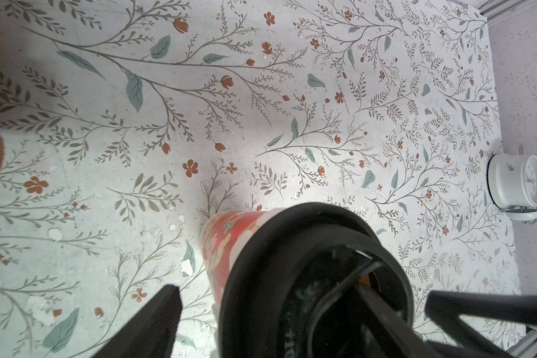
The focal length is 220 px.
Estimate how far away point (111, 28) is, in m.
0.205
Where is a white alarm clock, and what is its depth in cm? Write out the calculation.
Location: (519, 186)
Opposite edges: (518, 155), (518, 220)
Span in pixels = 220 - 155 = 65 px
True span ≈ 12.6 cm
Distance from the camera = focal length × true span / span in pixels = 220 × 12.6 / 65 = 42.6 cm
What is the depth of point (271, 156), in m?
0.259
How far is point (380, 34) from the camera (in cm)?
33.5
